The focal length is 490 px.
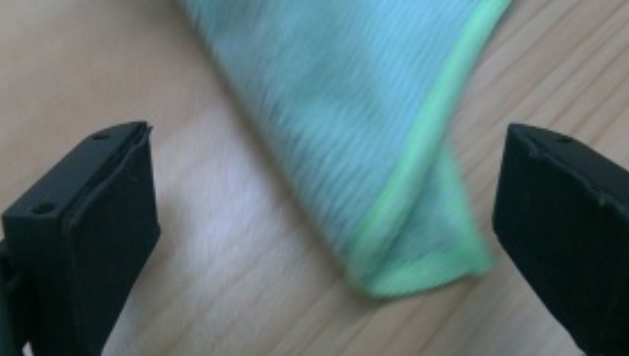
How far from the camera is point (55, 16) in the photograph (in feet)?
0.410

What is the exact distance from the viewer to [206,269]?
107mm

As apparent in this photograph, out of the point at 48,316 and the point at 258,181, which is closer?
the point at 48,316

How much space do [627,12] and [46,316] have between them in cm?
17.1

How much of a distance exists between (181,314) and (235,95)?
0.177 feet

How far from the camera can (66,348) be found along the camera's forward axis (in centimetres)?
6.8

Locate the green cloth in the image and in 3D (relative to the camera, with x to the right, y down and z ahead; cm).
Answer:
[348,59], at (0.8, -3.0, 12.3)

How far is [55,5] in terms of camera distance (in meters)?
0.126

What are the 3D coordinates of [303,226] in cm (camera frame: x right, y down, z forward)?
(-0.3, 1.1, 11.3)

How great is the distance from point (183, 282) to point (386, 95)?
0.066 metres

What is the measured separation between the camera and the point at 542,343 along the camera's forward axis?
0.111 m

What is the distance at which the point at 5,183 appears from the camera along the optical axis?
0.108m

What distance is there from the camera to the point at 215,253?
0.357 feet

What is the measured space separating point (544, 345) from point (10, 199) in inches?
4.87

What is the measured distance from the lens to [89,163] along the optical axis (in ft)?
0.250

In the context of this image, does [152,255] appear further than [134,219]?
Yes

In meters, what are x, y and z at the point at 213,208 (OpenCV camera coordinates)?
(-0.023, 0.007, 0.112)

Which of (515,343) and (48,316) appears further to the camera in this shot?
(515,343)
